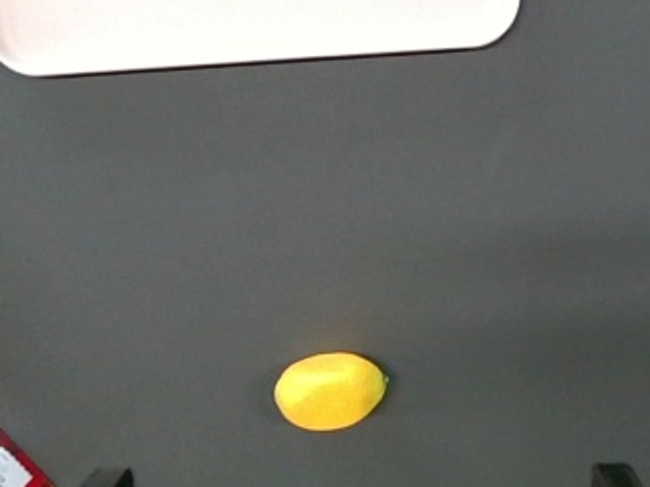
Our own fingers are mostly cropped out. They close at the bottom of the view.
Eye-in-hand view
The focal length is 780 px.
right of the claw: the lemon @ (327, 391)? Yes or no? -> No
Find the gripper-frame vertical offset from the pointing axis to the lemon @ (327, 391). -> Down by 5.6 inches
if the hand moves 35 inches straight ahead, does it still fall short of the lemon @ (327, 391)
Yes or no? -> No
